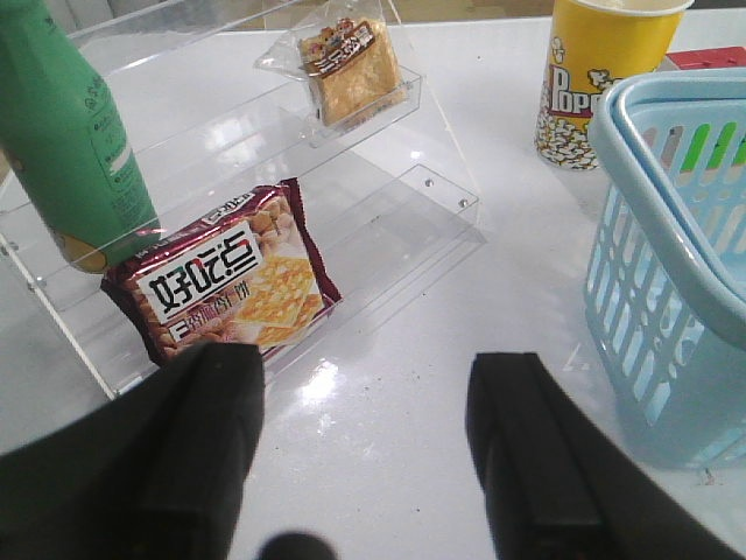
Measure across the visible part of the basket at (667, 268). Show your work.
True size: about 25.9 cm
Opposite edges: (665, 72), (665, 464)
Apparent size = 464 - 72 = 392 px
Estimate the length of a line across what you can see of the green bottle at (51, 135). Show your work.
True size: about 6.4 cm
Opposite edges: (9, 160), (113, 100)
Apparent size = sqrt((113 - 9)^2 + (160 - 100)^2) = 120 px
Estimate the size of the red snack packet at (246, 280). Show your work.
True size: about 13.6 cm
Opposite edges: (144, 340), (312, 242)
Apparent size = sqrt((312 - 144)^2 + (340 - 242)^2) = 194 px
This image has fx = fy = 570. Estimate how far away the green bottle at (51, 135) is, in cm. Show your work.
Distance from the camera = focal length * true size / apparent size = 570 * 6.4 / 120 = 30.4 cm
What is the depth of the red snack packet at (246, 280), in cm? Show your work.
Distance from the camera = focal length * true size / apparent size = 570 * 13.6 / 194 = 40.0 cm
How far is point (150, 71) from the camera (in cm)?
77.2
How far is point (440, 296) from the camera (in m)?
0.497
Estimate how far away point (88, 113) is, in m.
0.313
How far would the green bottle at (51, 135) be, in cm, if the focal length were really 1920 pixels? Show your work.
Distance from the camera = focal length * true size / apparent size = 1920 * 6.4 / 120 = 102.4 cm
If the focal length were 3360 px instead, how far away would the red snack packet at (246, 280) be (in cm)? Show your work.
Distance from the camera = focal length * true size / apparent size = 3360 * 13.6 / 194 = 235.5 cm
